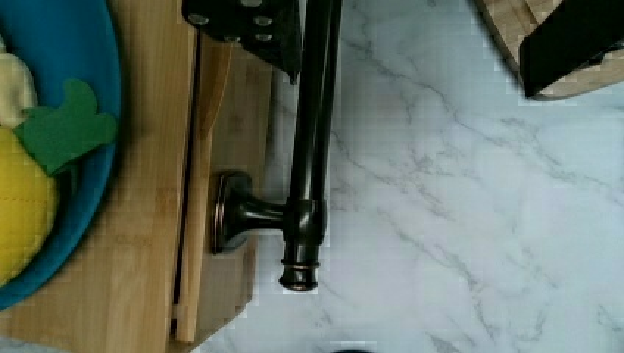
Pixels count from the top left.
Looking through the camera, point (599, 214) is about 0.323 metres away.
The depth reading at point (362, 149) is 0.359 metres.
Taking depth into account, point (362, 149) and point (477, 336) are 0.165 metres apart.
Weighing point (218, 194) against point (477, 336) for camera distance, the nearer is point (218, 194).
